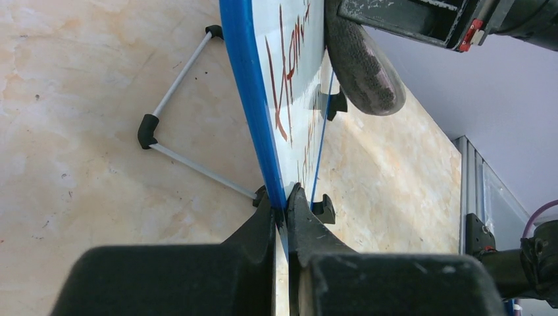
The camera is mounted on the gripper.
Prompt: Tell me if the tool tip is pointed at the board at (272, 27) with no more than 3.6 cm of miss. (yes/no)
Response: no

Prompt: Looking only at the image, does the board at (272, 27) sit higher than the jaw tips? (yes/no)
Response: yes

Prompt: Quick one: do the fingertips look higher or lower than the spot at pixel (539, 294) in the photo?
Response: higher

